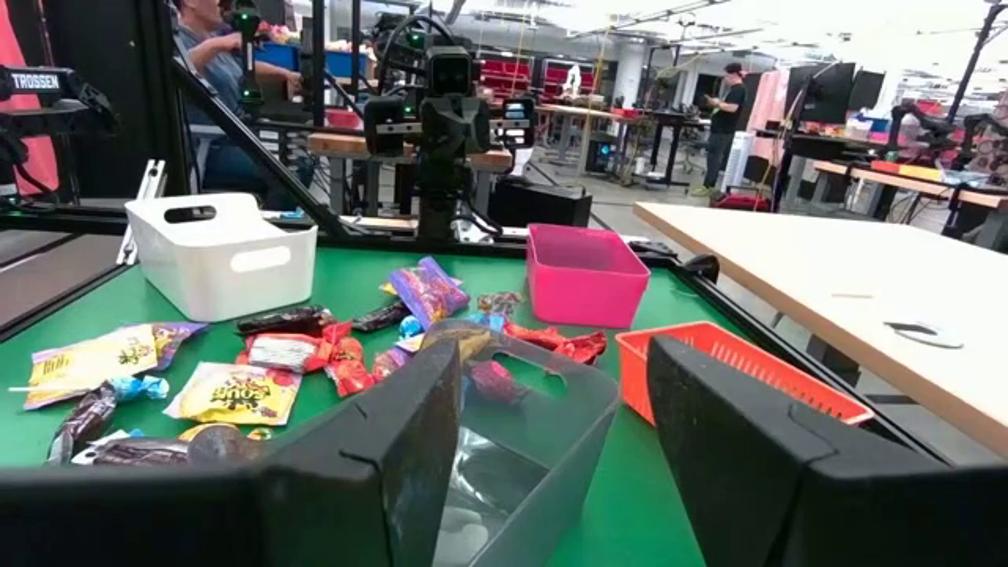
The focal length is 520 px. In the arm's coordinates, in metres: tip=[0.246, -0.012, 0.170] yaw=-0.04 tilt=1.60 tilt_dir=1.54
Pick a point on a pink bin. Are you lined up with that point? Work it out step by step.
Pink bin: at (589, 274)
Spot straight below the gripper: below the picture
Offset right in the picture ≈ 0.091 m
Offset up in the picture ≈ 0.423 m
Picture right, in the arm's axes = (cos(yaw), sin(yaw)) = (cos(-0.04), sin(-0.04)) = (0.999, -0.040)
Picture up, in the arm's axes = (-sin(yaw), cos(yaw)) = (0.040, 0.999)
Move = offset right * picture right + offset up * picture up = 0.091 * (0.999, -0.040) + 0.423 * (0.040, 0.999) = (0.108, 0.419) m
Target = tip + move = (0.246, -0.012) + (0.108, 0.419) = (0.354, 0.407) m
Distance to move = sqrt(0.108^2 + 0.419^2) = 0.433 m
Lined up (within 0.02 m)? 0.433 >= 0.02, so no
